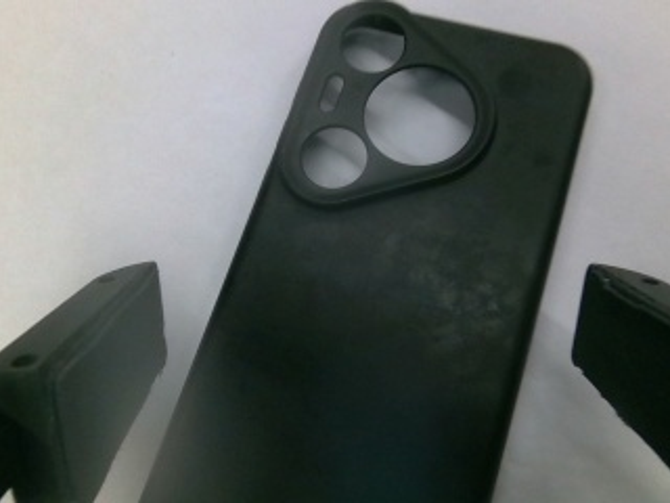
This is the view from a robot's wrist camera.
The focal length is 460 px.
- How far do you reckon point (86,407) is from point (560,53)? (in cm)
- approximately 13.7 centimetres
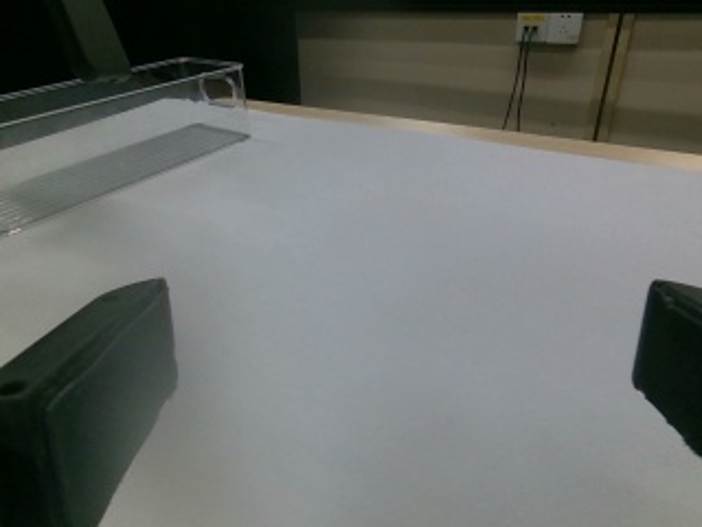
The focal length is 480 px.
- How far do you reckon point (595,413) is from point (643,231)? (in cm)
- approximately 16.3 centimetres
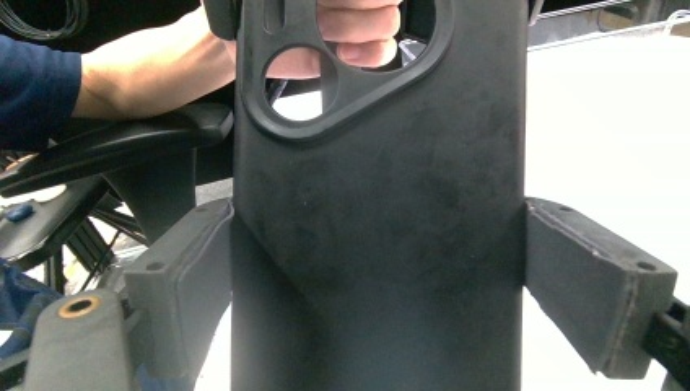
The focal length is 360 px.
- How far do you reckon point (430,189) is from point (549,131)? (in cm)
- approximately 27.6 centimetres
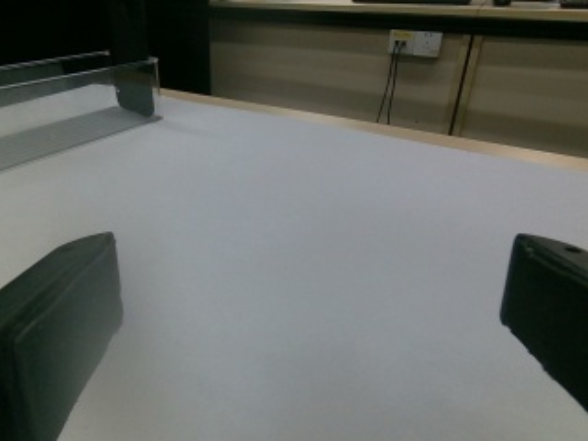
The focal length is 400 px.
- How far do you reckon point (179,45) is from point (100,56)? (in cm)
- approximately 91.7 centimetres
